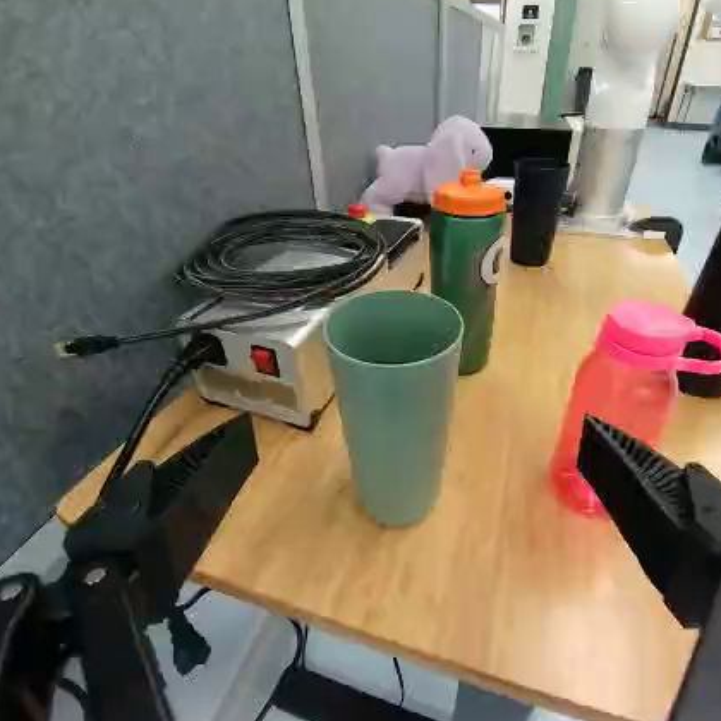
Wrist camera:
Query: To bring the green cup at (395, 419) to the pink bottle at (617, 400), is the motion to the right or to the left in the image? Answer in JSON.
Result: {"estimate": "right"}
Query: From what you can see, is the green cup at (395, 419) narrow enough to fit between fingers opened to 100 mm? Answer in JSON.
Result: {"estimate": true}
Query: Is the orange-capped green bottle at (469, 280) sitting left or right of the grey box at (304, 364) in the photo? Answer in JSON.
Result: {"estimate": "right"}
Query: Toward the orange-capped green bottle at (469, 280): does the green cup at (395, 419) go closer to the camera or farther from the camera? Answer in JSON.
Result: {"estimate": "farther"}
